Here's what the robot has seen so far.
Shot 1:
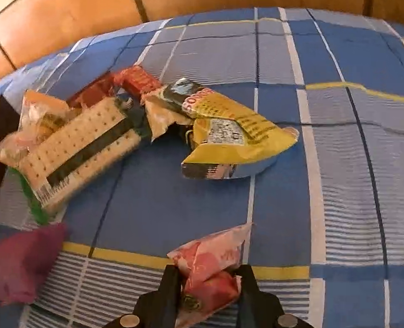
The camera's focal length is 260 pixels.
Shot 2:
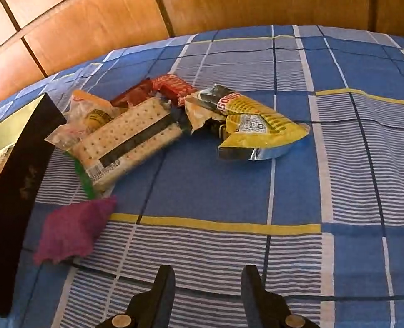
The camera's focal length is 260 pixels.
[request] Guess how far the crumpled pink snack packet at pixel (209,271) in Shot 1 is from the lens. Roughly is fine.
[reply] roughly 4 inches
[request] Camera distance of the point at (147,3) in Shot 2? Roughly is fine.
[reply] roughly 17 inches
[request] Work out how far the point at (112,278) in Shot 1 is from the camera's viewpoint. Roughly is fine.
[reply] roughly 5 inches
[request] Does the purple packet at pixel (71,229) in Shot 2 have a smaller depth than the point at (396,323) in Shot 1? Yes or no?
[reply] no
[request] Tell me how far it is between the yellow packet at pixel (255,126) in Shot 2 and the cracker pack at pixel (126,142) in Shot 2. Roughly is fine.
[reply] roughly 4 inches
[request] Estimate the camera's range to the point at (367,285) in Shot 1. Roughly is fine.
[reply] roughly 4 inches
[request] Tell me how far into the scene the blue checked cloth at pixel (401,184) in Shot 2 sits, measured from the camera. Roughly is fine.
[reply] roughly 6 inches
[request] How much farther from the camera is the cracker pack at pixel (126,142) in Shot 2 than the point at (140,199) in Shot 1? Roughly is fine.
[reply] 2 inches
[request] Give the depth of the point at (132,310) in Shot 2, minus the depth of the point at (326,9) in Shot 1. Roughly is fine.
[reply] -10 inches
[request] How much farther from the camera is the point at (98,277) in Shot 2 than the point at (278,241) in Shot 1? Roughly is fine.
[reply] 1 inch
